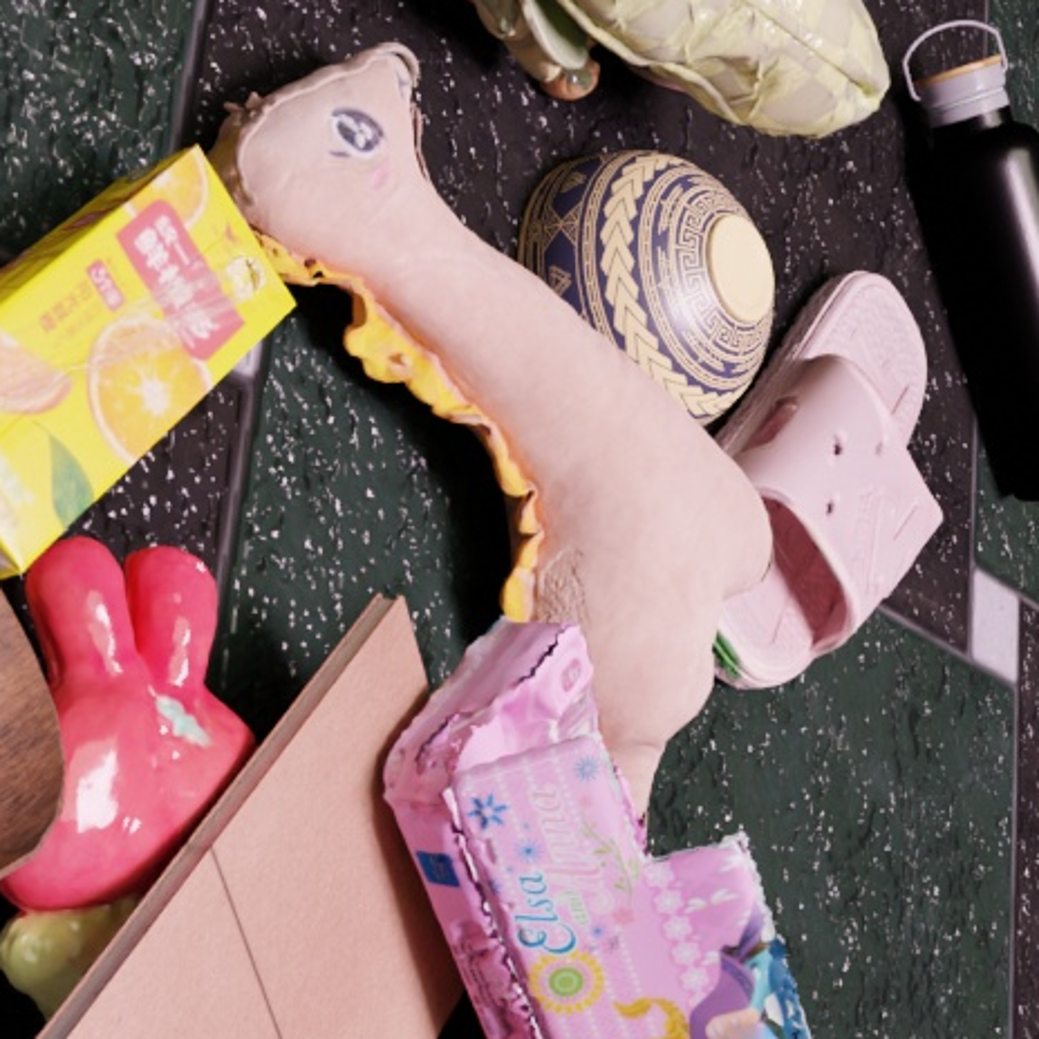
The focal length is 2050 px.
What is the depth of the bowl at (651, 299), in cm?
76.8
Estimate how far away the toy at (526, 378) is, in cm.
67.2
